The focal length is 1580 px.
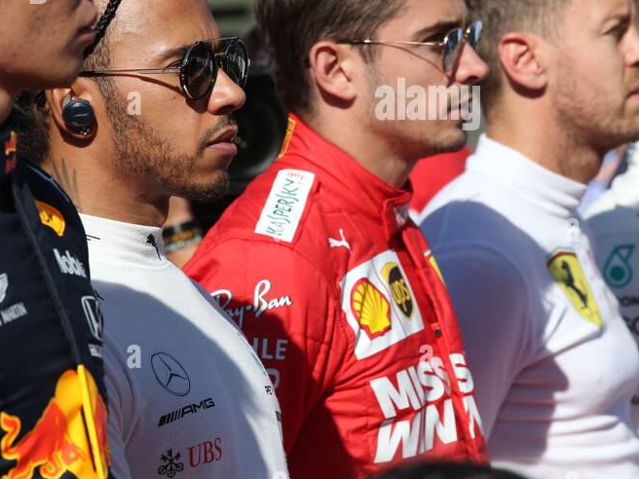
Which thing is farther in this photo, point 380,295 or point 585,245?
point 585,245

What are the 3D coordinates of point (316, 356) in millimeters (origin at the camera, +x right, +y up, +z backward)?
(-6, -214, -2912)

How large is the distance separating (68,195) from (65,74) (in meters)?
0.50

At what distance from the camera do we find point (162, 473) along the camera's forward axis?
261 cm

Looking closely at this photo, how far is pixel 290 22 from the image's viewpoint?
333 centimetres

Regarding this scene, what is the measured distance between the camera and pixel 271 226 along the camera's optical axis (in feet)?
9.89

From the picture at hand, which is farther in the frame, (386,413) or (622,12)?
(622,12)

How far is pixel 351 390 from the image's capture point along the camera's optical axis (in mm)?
2947

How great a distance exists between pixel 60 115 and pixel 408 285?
76 cm

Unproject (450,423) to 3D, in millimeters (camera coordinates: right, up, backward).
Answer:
(252, -355, -3062)

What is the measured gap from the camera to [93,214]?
2.79 m

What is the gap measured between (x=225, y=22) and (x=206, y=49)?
2226 millimetres

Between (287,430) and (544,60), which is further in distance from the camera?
(544,60)

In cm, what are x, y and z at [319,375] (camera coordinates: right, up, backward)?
(0, -25, -293)

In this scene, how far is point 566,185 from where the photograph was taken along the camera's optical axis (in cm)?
375

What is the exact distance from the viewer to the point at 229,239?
3031mm

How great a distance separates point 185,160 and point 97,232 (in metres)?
0.20

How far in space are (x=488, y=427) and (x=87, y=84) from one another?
1.17 m

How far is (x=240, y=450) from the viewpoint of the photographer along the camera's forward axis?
2626 mm

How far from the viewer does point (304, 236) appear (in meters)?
3.00

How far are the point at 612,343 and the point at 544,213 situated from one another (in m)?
0.35
